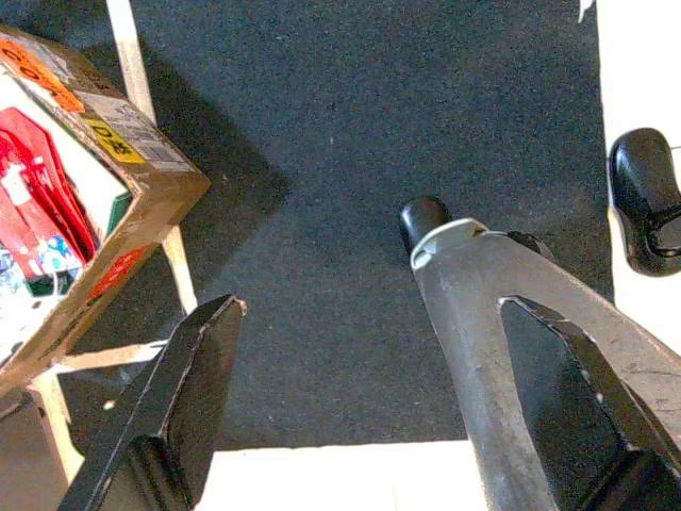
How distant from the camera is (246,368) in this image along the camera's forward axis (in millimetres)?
698

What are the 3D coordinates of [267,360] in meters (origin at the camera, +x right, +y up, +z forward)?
(-0.121, -0.173, 0.689)

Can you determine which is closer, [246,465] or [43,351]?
[43,351]

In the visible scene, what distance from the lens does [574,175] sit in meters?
0.576

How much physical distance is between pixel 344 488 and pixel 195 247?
1.522ft

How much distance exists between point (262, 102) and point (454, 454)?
605mm

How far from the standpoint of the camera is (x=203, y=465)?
0.083 m

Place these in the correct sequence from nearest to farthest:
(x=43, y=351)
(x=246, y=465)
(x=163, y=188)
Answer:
(x=163, y=188), (x=43, y=351), (x=246, y=465)

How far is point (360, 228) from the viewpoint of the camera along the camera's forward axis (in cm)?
62.8

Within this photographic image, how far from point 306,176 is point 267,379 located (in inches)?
13.00

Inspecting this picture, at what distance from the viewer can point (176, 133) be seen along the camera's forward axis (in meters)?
0.642

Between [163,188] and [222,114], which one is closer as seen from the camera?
[163,188]

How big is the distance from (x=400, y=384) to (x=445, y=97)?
423mm

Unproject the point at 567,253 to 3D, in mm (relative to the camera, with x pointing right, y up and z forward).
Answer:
(311, -3, 597)

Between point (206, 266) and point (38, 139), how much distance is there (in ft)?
0.891

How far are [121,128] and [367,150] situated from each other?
32.2cm

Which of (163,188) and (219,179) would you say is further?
(219,179)

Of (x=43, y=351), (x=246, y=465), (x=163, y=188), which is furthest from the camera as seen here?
(x=246, y=465)

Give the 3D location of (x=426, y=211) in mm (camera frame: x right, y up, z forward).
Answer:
(114, 56, 596)

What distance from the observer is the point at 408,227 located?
60.5cm

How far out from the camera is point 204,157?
0.641m

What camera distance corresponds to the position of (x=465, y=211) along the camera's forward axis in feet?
1.984

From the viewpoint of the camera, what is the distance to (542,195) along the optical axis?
58.6 centimetres
